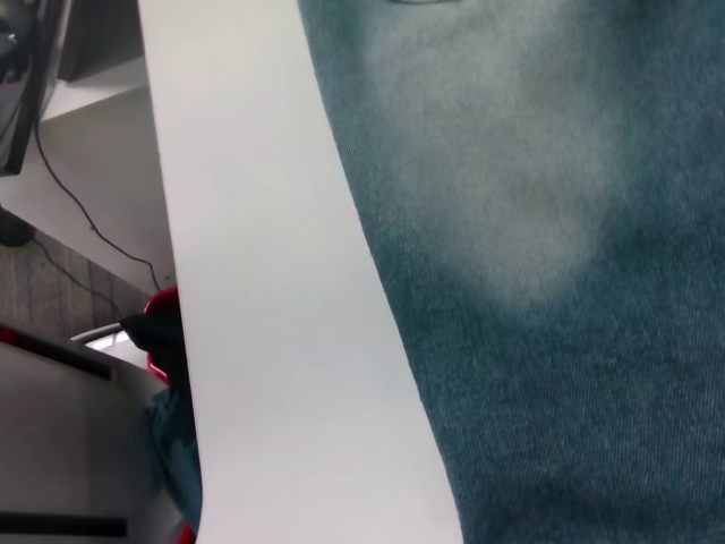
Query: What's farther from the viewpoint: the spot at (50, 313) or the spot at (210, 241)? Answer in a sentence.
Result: The spot at (50, 313) is the more distant one.
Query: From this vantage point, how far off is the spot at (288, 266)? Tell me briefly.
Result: Approximately 28.8 centimeters.
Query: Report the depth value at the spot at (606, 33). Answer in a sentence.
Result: It's roughly 27.2 centimeters from the lens.
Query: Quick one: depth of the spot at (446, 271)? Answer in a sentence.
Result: The camera is 26.1 centimeters from the spot at (446, 271).
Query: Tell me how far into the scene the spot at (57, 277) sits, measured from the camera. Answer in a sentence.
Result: The camera is 171.6 centimeters from the spot at (57, 277).
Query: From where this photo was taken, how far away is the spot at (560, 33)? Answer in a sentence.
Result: That's 27.6 centimeters.
